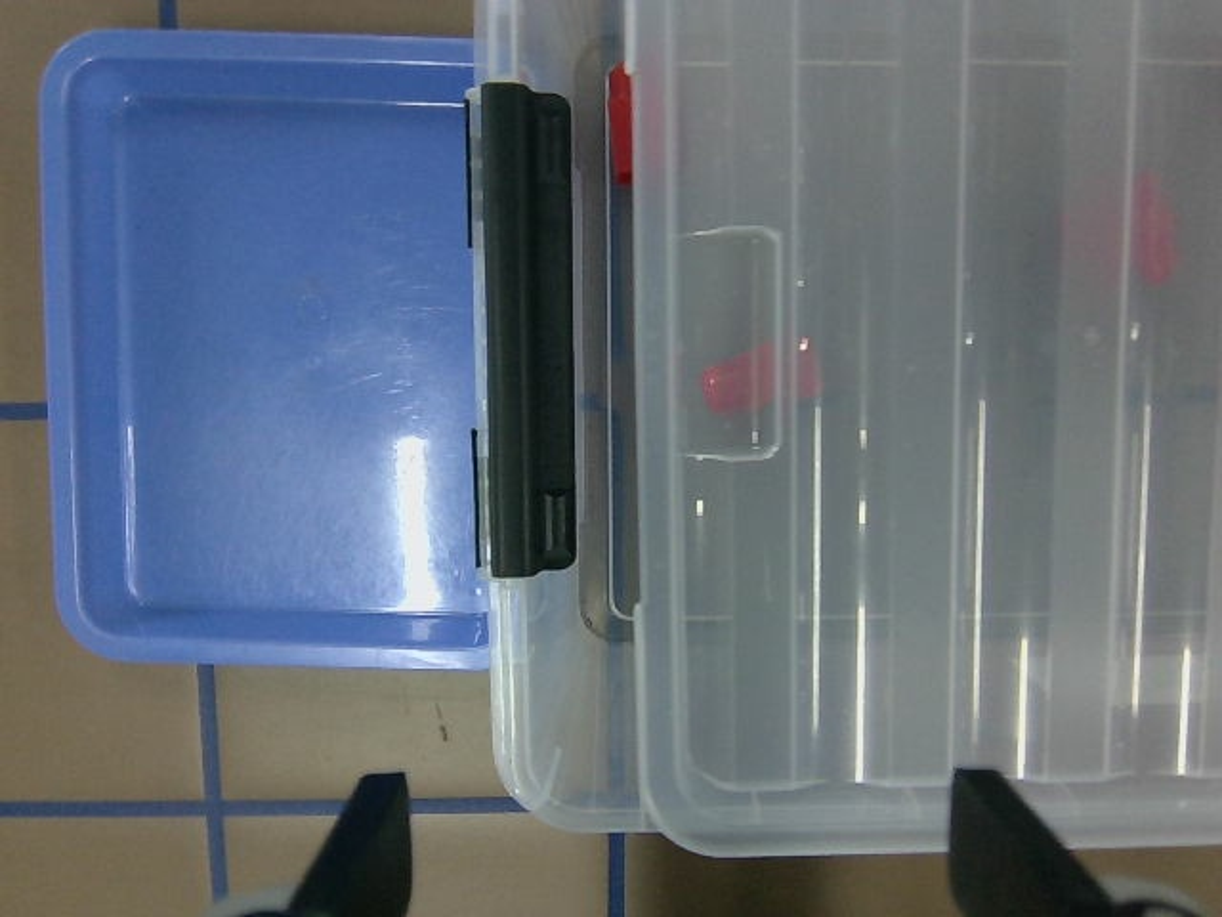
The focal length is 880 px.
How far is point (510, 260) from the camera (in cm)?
31.8
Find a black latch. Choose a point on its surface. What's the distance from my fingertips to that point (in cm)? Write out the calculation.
Where the fingertips would meet: at (684, 779), depth: about 16.0 cm
Black latch: at (524, 125), depth: about 31.5 cm
Ahead = object depth - fingertip depth = 31.5 - 16.0 = 15.5 cm
Right of the fingertips: about -4.6 cm
Down from the fingertips: about -17.7 cm
Total distance = sqrt(ahead^2 + right^2 + down^2) = sqrt(15.5^2 + (-4.6)^2 + (-17.7)^2) = 24.0 cm
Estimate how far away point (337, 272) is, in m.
0.49
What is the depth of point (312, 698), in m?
0.51
